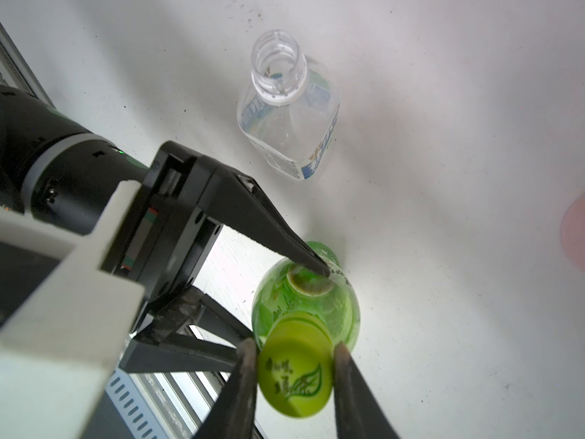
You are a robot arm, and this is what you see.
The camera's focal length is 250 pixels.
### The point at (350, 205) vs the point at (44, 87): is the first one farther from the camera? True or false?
false

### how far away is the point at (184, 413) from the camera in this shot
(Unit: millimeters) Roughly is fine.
328 mm

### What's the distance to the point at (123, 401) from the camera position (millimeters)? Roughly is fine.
337 mm

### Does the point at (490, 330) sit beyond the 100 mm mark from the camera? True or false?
true

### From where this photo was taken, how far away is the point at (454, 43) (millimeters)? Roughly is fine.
300 mm

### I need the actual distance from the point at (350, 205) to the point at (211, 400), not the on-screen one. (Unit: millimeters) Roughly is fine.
300 mm

